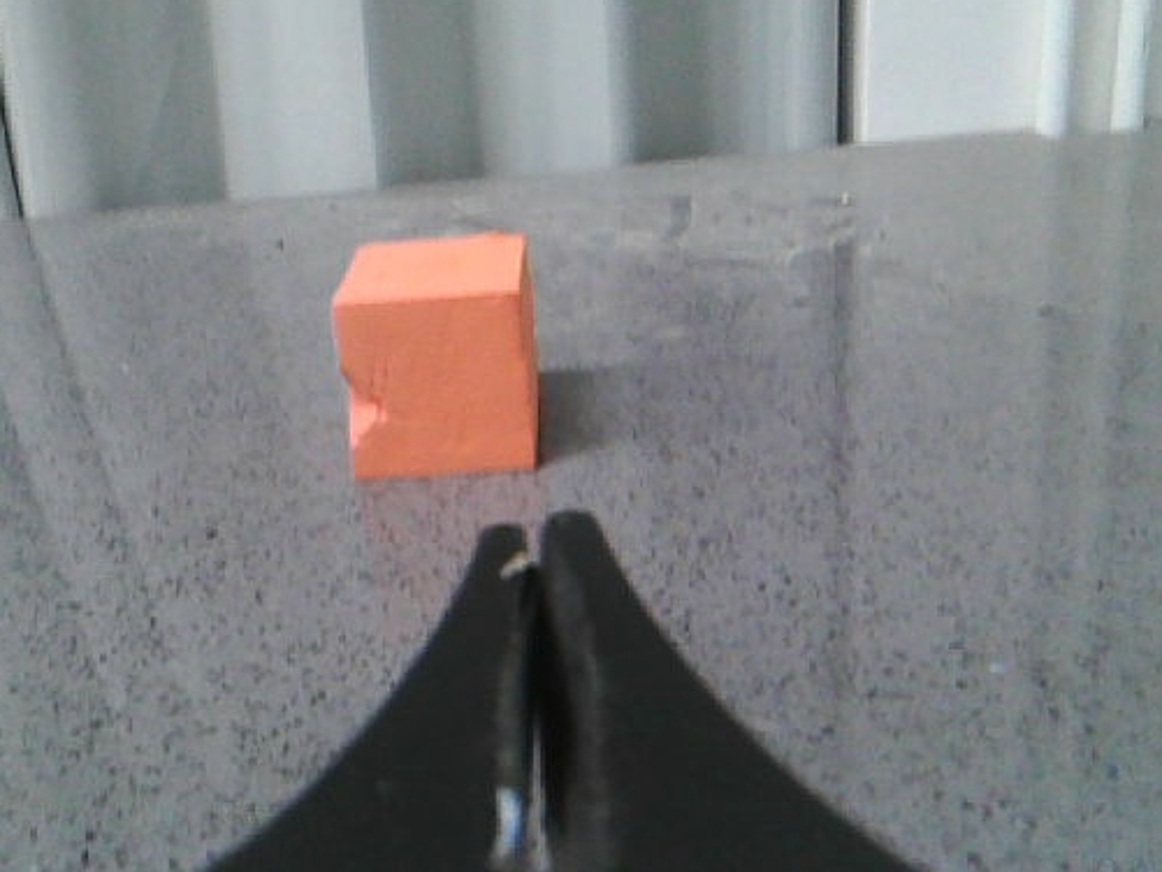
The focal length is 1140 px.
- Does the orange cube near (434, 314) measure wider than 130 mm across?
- no
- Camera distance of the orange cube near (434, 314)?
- 35.2 cm
